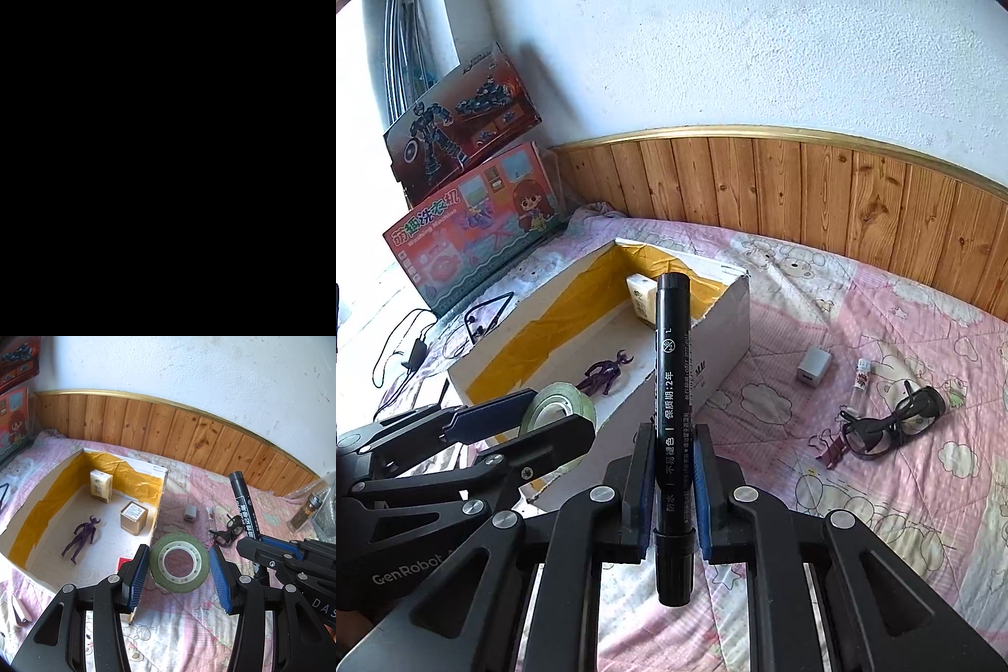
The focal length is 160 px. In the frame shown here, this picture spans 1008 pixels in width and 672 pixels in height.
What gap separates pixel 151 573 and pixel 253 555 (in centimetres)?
8.3

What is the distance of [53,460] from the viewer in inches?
17.88

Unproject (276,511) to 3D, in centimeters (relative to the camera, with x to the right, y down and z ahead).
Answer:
(47.2, 3.2, 58.4)

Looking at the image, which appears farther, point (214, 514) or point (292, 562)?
point (214, 514)

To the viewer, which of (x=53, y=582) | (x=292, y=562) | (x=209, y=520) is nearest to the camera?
(x=292, y=562)

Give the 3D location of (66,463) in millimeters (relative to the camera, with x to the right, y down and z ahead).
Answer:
(-227, -89, 294)

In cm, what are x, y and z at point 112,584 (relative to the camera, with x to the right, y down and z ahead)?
(-3.0, 4.2, 7.3)

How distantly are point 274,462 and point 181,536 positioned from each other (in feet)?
2.258

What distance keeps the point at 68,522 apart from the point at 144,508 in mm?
183

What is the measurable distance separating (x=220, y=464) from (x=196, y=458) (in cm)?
10.6

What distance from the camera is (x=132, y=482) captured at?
38.4cm

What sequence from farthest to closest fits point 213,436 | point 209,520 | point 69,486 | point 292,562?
point 213,436, point 209,520, point 69,486, point 292,562

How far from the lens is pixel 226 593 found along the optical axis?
0.225ft

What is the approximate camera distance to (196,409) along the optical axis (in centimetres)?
49.6

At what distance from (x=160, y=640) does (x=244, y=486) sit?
0.267 m

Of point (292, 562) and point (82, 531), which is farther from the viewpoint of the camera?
point (82, 531)

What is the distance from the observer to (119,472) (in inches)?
14.63

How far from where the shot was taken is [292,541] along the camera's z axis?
4.40 inches

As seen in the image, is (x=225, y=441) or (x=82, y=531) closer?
(x=82, y=531)

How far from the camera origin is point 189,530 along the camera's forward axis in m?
0.397

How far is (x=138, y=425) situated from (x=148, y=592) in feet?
1.812

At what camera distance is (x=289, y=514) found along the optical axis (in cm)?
60.2

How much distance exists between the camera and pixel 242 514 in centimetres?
13.2
